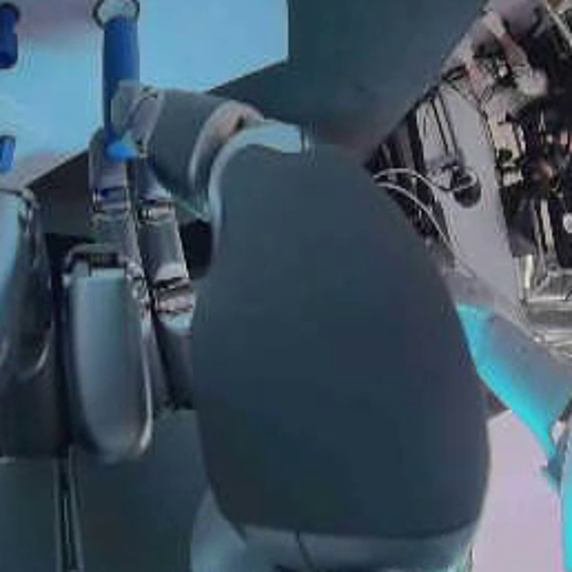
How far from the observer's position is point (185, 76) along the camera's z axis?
173 mm

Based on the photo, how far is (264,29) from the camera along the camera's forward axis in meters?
0.161

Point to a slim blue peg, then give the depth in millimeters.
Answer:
(118, 63), 96 millimeters

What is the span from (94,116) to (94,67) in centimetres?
5.2

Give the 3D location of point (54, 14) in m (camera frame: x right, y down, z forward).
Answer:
(-0.095, -0.092, 0.079)

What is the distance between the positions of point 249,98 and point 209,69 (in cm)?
6.4

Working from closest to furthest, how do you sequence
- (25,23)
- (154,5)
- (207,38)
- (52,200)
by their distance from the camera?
(25,23), (154,5), (207,38), (52,200)

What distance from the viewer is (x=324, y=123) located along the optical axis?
352 mm

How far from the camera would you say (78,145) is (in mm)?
193

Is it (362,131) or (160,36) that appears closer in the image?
(160,36)

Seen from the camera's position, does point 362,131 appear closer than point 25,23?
No

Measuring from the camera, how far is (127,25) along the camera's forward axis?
0.098 metres

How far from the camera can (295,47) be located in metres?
0.192

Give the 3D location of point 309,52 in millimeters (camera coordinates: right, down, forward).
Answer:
(23, -140, 202)

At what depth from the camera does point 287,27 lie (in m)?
0.167

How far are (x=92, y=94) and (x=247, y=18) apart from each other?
0.344ft

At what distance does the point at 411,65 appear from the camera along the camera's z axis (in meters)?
0.273

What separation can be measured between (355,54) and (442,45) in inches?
4.25
